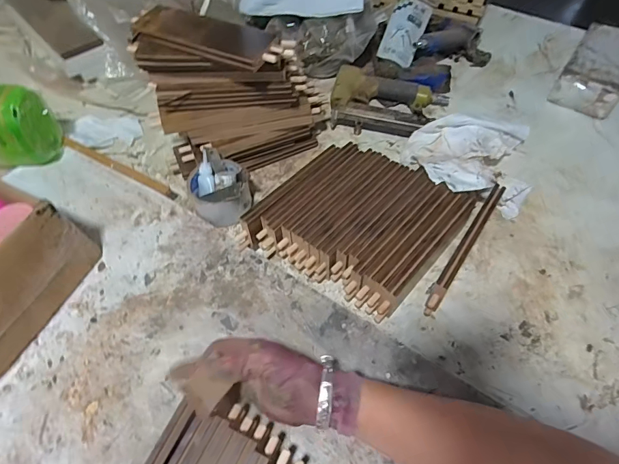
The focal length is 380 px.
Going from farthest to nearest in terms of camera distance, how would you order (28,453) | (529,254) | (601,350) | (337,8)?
(337,8), (529,254), (601,350), (28,453)

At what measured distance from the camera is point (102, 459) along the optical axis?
391 mm

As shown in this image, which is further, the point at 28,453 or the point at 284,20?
the point at 284,20

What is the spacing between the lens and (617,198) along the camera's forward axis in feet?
1.82

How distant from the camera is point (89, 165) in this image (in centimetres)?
61.5

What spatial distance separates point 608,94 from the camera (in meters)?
0.65

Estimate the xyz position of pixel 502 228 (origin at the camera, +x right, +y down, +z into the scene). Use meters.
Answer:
(0.286, -0.006, 0.556)

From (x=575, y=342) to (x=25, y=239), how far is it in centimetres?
63.2

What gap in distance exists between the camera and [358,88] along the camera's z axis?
698mm

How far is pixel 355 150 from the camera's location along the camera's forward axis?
0.56m

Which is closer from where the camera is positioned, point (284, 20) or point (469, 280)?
point (469, 280)

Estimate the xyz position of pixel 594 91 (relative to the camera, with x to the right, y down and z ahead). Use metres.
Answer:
(0.505, -0.249, 0.660)

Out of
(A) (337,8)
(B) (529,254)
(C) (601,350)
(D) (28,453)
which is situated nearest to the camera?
(D) (28,453)

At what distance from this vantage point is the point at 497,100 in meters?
0.73

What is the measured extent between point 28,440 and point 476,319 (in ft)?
1.70

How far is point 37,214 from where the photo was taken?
40.9 centimetres

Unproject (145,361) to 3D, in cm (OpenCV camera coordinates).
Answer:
(-18.9, 14.9, 44.5)

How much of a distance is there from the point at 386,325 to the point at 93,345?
13.84 inches

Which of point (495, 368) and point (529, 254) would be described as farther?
point (529, 254)

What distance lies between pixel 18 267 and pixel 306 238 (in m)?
0.31

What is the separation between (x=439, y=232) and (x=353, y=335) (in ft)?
0.55

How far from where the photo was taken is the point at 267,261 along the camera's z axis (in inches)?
20.27

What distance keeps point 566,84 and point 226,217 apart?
65.0cm
